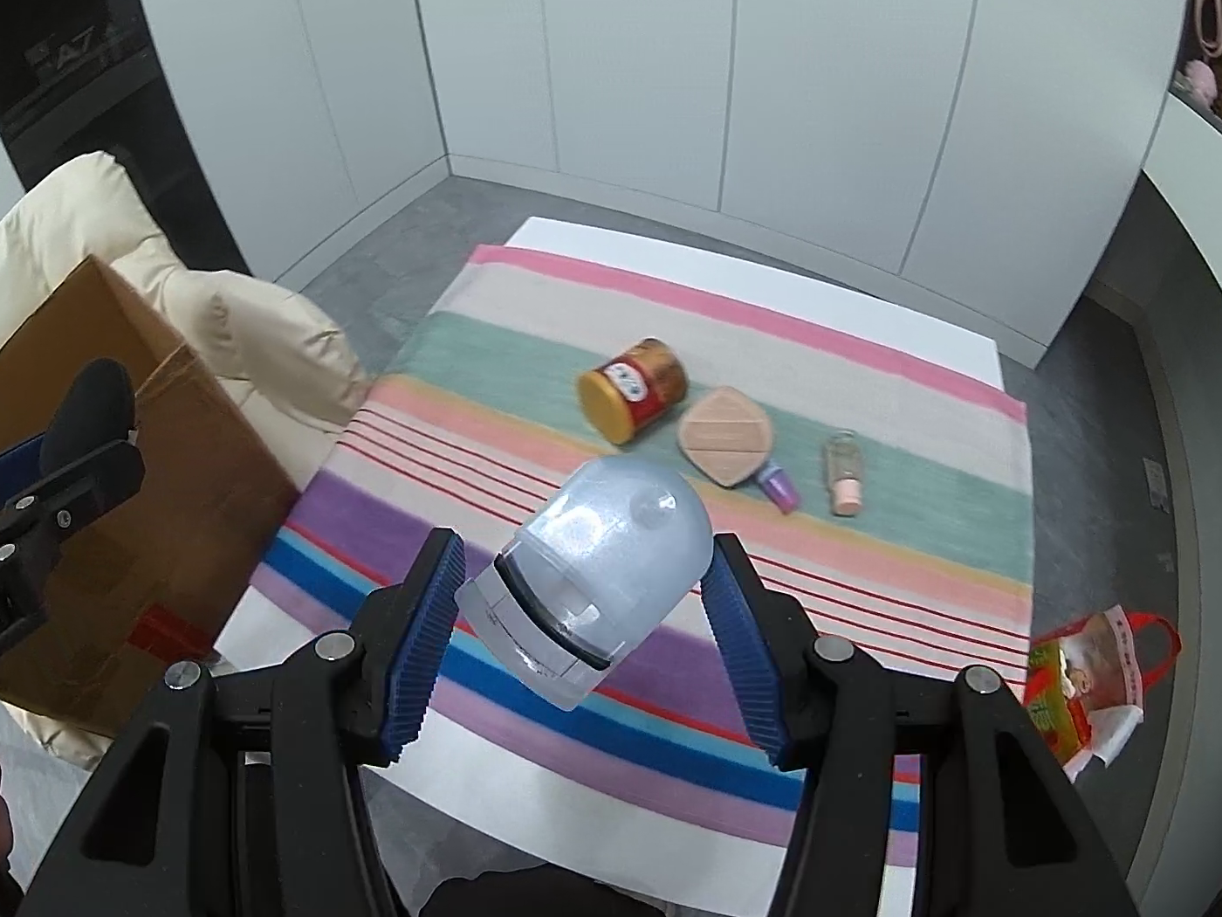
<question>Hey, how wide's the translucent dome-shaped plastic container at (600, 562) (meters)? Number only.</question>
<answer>0.035</answer>
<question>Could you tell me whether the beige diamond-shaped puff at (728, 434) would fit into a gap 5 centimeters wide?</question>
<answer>No.</answer>
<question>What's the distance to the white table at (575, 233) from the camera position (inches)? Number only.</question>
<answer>22.6</answer>
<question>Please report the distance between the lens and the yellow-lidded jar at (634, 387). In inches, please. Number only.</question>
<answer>14.4</answer>
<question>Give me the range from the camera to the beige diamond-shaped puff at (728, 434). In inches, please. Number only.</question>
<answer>14.0</answer>
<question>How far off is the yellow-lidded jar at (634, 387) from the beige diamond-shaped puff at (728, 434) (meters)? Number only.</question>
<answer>0.072</answer>
